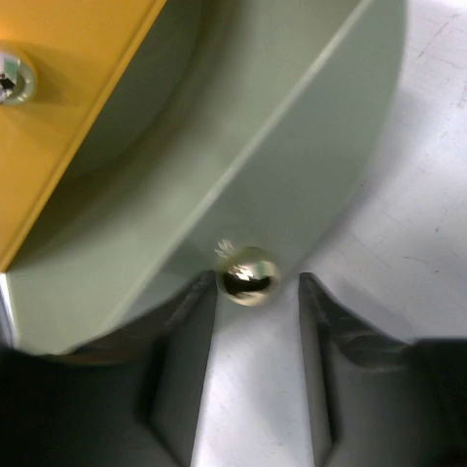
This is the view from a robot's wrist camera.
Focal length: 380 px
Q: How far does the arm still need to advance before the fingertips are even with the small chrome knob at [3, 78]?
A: 5 cm
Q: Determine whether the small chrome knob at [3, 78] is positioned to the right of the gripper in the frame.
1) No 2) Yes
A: 1
